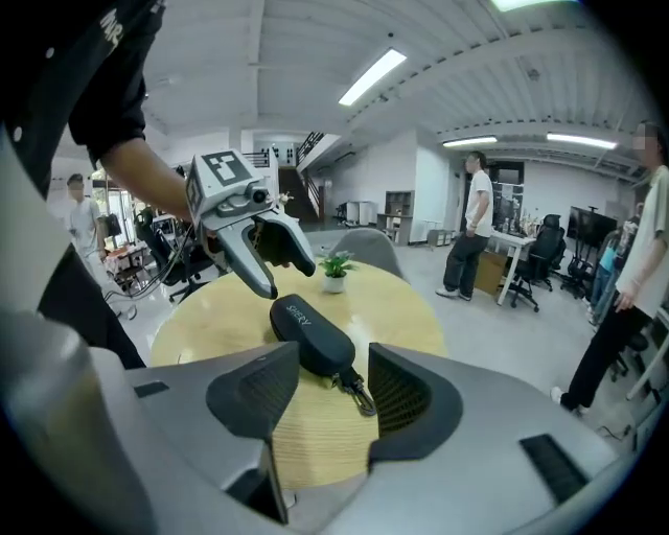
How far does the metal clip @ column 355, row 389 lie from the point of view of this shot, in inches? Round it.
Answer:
The camera is 6 in from the metal clip @ column 355, row 389.
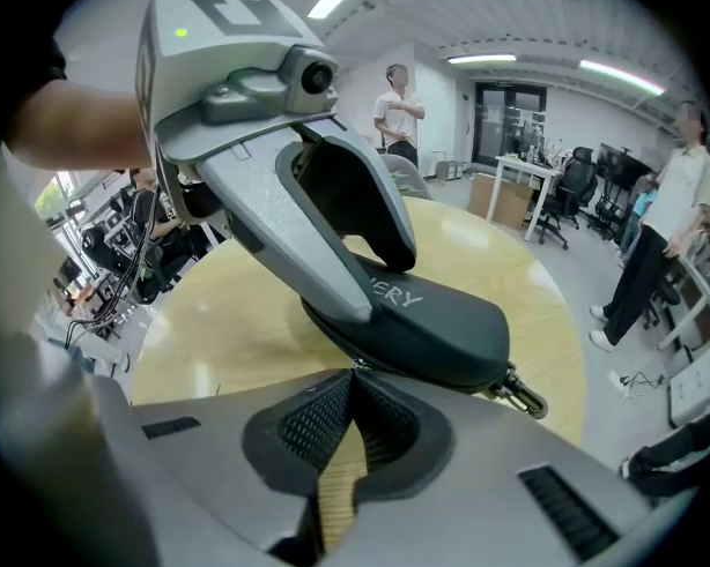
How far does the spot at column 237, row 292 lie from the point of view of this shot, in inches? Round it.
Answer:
The camera is 8 in from the spot at column 237, row 292.
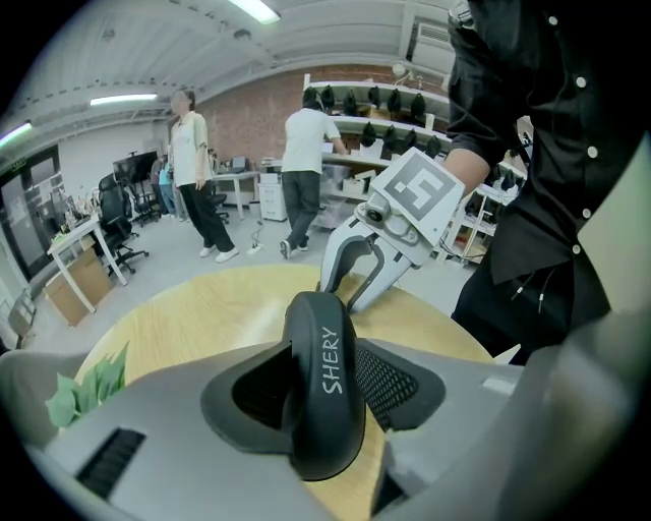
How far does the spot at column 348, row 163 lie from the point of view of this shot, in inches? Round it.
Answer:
The camera is 74 in from the spot at column 348, row 163.
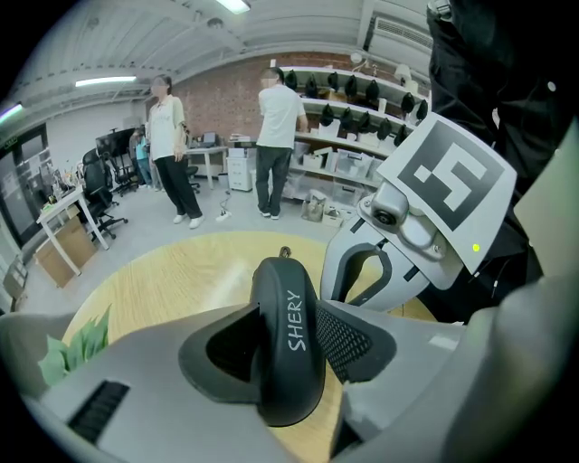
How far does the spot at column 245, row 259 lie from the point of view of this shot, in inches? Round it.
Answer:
The camera is 8 in from the spot at column 245, row 259.
